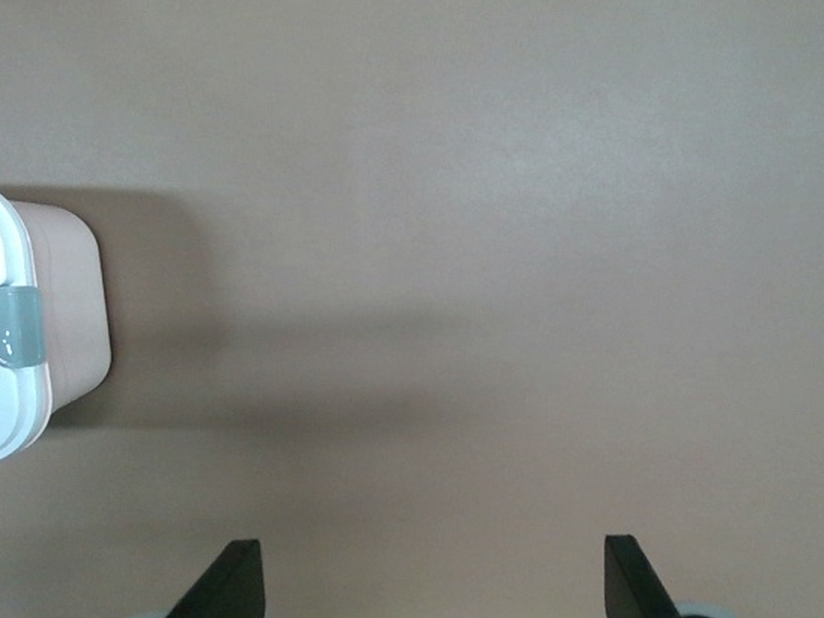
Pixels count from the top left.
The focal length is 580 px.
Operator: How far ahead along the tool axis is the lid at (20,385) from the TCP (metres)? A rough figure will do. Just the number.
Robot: 0.27
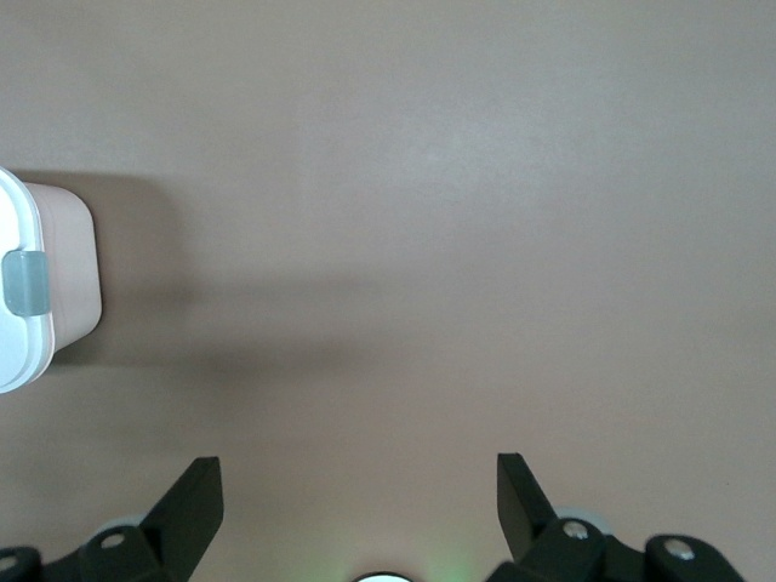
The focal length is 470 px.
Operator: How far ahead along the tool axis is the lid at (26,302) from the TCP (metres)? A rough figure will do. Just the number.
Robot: 0.26
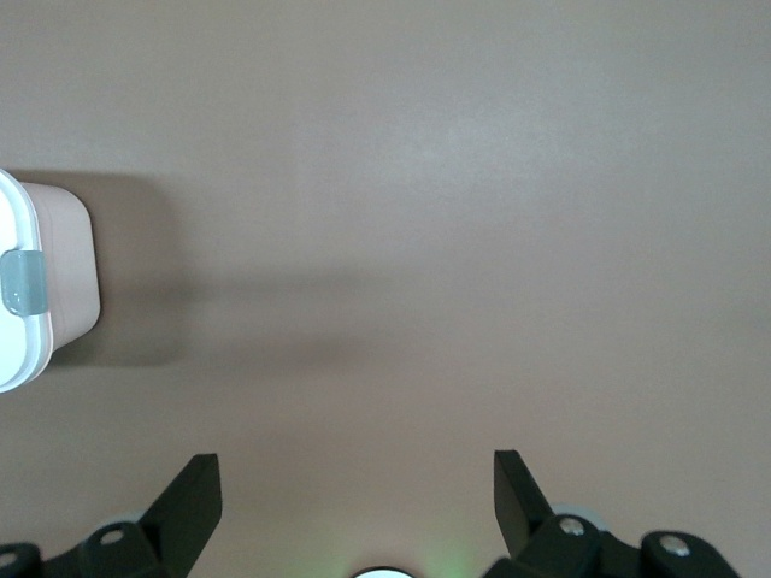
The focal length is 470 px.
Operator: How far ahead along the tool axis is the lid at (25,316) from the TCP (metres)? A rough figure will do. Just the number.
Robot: 0.26
